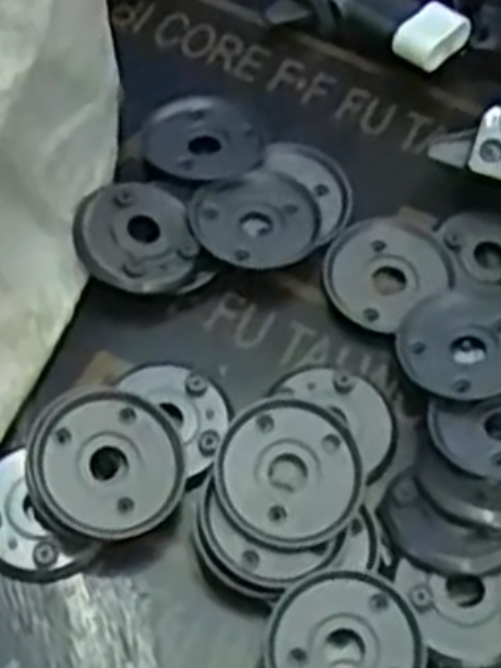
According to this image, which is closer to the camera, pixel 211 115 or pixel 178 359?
pixel 178 359

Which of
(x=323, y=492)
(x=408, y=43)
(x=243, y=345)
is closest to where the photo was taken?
(x=323, y=492)

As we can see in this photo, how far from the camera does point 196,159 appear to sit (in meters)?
0.42

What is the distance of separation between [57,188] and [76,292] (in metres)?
0.03

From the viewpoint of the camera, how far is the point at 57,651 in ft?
1.13

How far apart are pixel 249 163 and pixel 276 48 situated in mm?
62

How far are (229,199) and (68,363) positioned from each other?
7.8 centimetres

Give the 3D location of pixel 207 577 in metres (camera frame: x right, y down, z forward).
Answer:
(-0.013, 0.070, 0.356)

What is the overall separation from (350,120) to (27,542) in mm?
188

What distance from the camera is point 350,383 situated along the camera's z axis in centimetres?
38.6

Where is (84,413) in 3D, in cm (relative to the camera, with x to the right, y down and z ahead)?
(-4.8, 2.3, 35.5)

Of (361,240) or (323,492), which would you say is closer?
(323,492)

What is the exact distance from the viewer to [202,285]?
39.8cm

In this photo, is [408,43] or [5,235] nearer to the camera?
[5,235]

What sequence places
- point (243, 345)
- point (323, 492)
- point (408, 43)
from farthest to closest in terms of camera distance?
point (408, 43) → point (243, 345) → point (323, 492)

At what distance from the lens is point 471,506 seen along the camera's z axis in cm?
35.2

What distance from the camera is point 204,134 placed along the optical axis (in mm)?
423

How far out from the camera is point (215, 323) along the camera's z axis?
1.303ft

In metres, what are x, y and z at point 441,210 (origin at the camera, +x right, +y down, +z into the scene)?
(0.065, -0.042, 0.418)

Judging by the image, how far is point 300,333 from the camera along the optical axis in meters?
0.40

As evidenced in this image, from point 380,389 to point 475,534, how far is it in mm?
59

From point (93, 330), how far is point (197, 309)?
0.04 m

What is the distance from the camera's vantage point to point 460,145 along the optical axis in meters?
0.41
